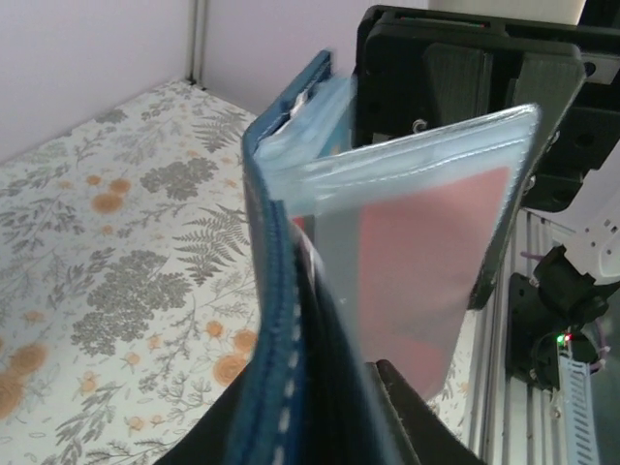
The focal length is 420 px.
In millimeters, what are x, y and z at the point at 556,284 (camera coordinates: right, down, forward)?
(315, 66, 530)

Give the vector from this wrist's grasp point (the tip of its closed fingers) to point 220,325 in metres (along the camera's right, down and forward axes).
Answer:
(-0.109, 0.077, 0.403)

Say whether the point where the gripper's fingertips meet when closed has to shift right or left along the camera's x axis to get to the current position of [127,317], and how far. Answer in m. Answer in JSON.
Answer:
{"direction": "left", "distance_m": 0.210}

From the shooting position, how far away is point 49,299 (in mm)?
468

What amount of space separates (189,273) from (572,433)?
51.3cm

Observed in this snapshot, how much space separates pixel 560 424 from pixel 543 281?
0.579 ft

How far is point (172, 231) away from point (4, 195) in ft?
0.731

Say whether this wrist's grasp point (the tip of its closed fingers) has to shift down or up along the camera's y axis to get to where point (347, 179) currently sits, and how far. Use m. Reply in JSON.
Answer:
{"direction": "up", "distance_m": 0.044}

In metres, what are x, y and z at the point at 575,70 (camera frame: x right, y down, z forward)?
(0.080, -0.049, 0.124)

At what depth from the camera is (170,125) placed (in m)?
0.757

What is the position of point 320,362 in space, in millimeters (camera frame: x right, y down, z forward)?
(2, 23, 74)

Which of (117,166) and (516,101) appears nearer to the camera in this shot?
(516,101)

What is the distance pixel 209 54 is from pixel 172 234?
0.500 meters

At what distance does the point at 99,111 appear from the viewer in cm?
72.9

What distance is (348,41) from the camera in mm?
773

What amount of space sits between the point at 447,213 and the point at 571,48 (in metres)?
0.090

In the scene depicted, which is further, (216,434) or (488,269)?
(488,269)

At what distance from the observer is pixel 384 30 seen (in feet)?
0.470

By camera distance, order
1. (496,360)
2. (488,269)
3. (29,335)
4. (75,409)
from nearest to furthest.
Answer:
1. (488,269)
2. (75,409)
3. (29,335)
4. (496,360)

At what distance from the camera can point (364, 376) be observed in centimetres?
7.0

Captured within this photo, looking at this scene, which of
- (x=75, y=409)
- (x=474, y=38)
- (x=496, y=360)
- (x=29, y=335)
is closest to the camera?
(x=474, y=38)

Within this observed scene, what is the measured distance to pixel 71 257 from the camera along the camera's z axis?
0.514 metres

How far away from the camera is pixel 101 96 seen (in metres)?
0.716

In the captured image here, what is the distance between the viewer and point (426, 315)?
10.9cm

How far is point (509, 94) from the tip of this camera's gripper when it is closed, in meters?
0.108

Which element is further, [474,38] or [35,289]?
[35,289]

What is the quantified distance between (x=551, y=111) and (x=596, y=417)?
0.571 metres
